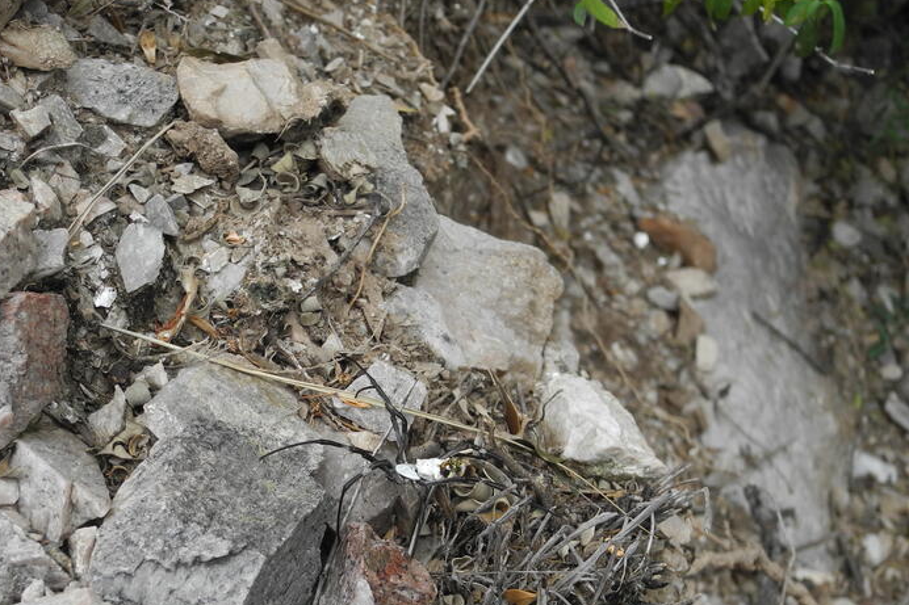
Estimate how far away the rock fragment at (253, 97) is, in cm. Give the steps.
Endpoints: (179, 96), (330, 100)
Actual size ≈ 10.3 cm
Apparent size = sqrt((330 - 179)^2 + (100 - 96)^2) = 151 px
Focal length ≈ 1090 px
Distance from the camera = focal length * actual size / apparent size = 1090 * 10.3 / 151 = 74.4 cm
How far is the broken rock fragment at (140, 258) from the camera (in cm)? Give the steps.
Endpoints: (140, 222), (140, 291)
Actual size ≈ 4.3 cm
Apparent size = 291 - 222 = 69 px
Distance from the camera = focal length * actual size / apparent size = 1090 * 4.3 / 69 = 67.9 cm
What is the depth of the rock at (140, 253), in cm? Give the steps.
Endpoints: (140, 222), (140, 291)
Actual size ≈ 4.3 cm
Apparent size = 291 - 222 = 69 px
Distance from the camera = focal length * actual size / apparent size = 1090 * 4.3 / 69 = 67.9 cm
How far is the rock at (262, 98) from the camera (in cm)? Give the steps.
Endpoints: (179, 95), (330, 97)
Actual size ≈ 10.3 cm
Apparent size = sqrt((330 - 179)^2 + (97 - 95)^2) = 151 px
Distance from the camera = focal length * actual size / apparent size = 1090 * 10.3 / 151 = 74.4 cm
